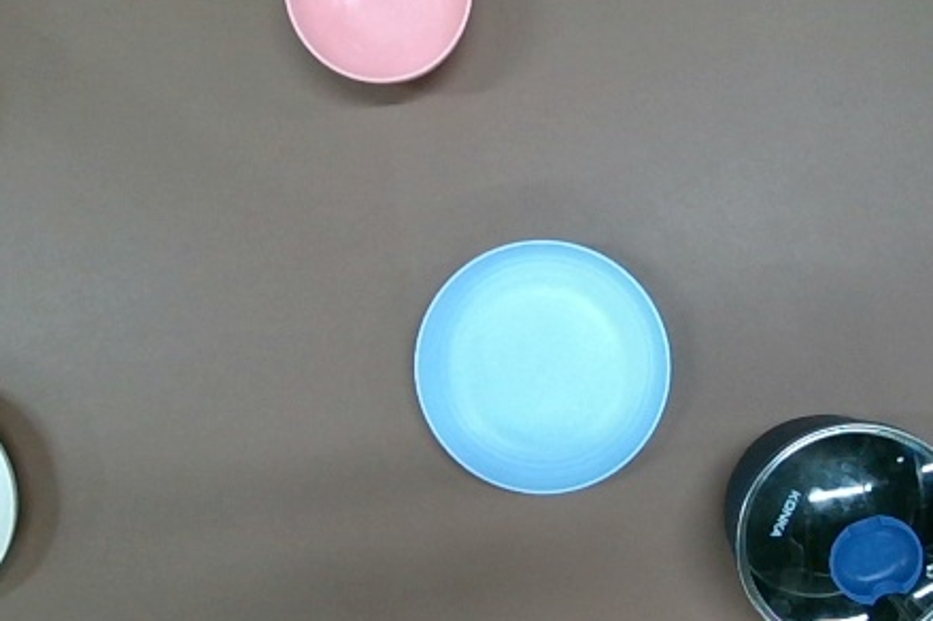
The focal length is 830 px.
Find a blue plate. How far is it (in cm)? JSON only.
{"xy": [540, 347], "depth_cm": 65.6}
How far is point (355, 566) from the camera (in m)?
0.684
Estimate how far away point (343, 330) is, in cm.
66.3
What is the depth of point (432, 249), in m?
0.654
